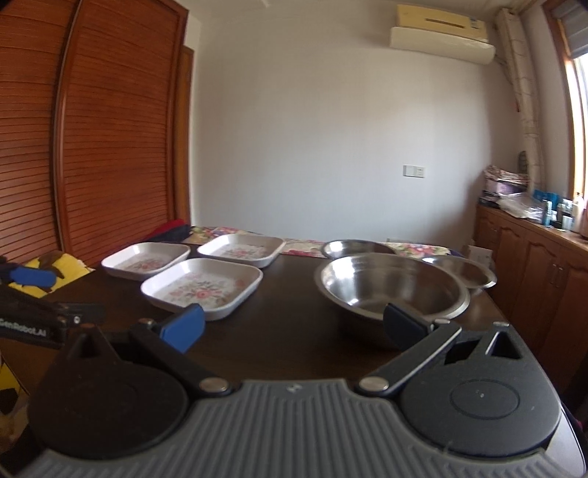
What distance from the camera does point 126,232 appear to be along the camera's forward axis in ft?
3.25

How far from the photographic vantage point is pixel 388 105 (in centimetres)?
189.2

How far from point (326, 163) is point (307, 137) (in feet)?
0.88

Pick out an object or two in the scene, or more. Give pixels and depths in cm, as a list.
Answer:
- big bowl [391,290]: 35.4 cm

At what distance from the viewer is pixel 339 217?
2210mm

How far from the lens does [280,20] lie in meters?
1.84

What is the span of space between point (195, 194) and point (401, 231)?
1884mm

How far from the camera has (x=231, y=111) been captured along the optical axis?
2.15 meters

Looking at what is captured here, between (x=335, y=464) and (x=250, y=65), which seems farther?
(x=250, y=65)

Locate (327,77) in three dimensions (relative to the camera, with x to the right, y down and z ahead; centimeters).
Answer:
(25.1, -134.9, 192.6)

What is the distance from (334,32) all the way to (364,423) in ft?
8.35

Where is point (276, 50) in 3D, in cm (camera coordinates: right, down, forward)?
(-18.5, -166.9, 193.0)

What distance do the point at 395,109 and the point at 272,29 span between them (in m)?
1.32

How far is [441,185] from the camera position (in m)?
1.97

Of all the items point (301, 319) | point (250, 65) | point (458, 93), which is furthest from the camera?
point (250, 65)

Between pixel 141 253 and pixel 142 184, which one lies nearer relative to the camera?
pixel 141 253

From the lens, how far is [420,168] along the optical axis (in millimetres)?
1973

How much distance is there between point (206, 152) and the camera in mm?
2288
